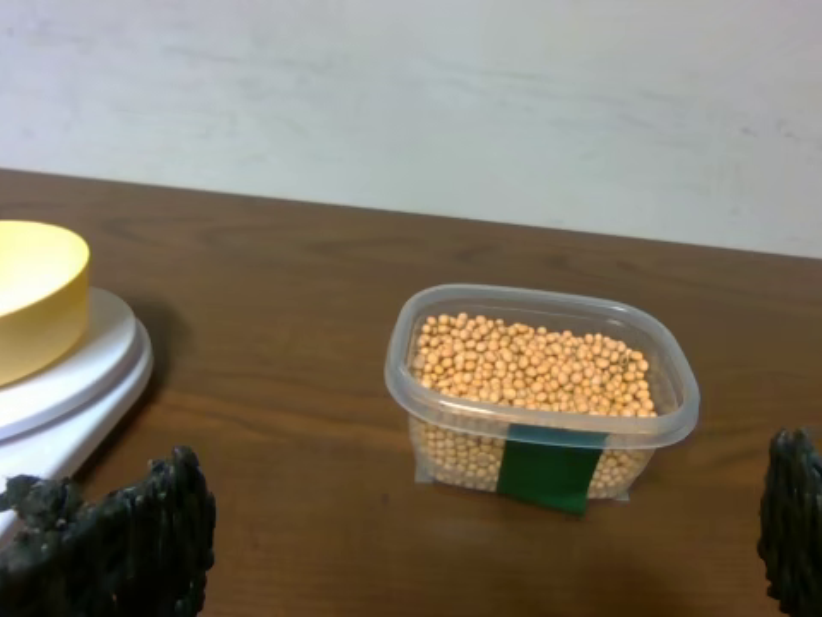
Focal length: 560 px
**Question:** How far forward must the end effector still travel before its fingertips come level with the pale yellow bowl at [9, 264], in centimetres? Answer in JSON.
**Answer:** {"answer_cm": 23}

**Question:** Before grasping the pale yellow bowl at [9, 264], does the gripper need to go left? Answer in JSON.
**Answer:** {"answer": true}

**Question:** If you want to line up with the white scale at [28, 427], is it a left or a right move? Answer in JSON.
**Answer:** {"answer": "left"}

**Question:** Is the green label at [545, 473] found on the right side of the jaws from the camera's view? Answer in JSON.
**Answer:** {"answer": true}

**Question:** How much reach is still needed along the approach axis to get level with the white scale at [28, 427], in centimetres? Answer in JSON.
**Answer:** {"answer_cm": 14}

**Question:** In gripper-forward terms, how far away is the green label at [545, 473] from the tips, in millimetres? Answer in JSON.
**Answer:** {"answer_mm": 145}

